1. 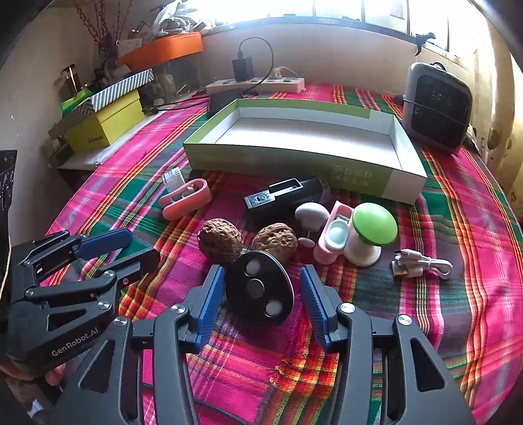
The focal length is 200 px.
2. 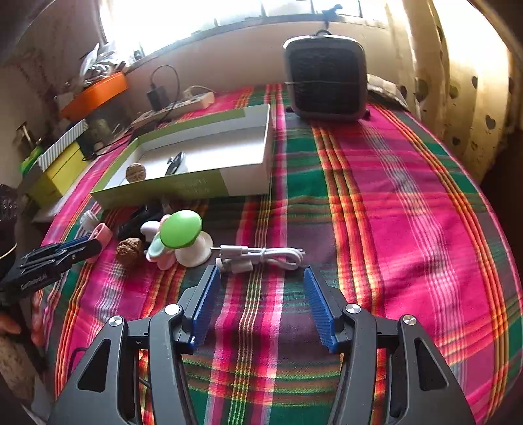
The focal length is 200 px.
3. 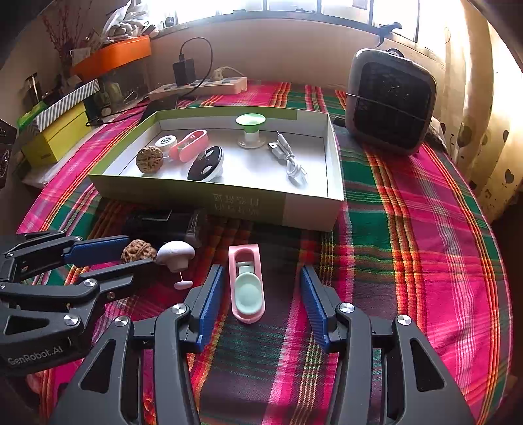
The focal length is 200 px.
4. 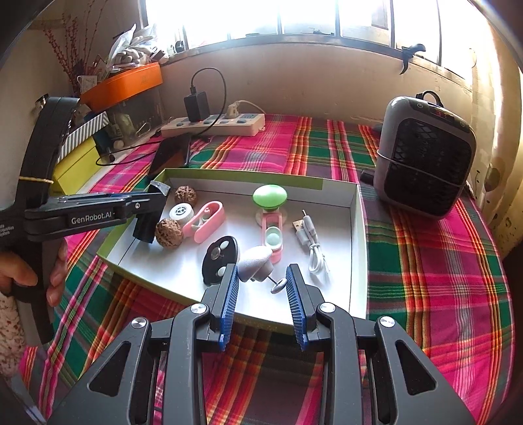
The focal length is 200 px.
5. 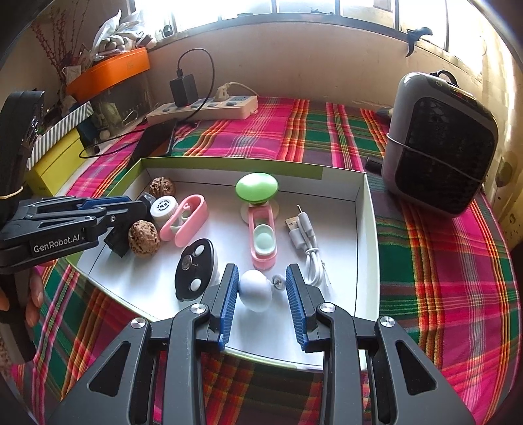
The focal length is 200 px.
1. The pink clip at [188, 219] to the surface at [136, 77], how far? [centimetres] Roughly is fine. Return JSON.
{"answer_cm": 54}
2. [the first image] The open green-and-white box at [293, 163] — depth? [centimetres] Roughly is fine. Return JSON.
{"answer_cm": 17}
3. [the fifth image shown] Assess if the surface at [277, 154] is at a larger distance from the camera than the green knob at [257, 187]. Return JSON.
{"answer": true}
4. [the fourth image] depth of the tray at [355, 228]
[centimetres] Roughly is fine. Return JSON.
{"answer_cm": 18}
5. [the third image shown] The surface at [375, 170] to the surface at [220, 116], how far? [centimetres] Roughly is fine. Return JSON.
{"answer_cm": 20}
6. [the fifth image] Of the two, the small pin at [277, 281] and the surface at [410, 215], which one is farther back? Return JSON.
{"answer": "surface at [410, 215]"}
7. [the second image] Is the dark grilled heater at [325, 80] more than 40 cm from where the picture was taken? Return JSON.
{"answer": false}
